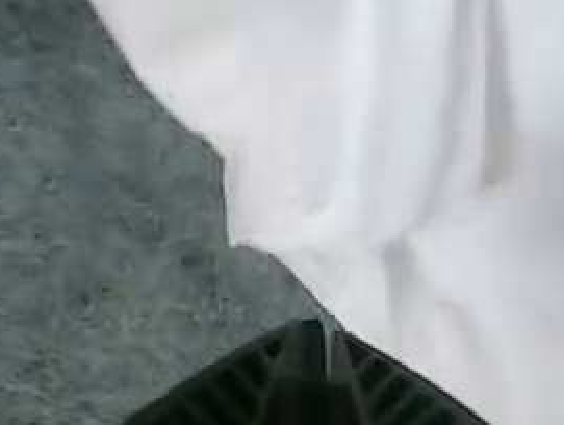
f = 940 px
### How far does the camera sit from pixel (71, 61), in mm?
181 millimetres

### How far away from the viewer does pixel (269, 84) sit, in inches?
6.9 inches

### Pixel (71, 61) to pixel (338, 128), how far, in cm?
5.1 centimetres

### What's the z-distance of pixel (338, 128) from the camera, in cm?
17.5 centimetres

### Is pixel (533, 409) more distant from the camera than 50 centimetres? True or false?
False

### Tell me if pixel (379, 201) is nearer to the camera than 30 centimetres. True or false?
True

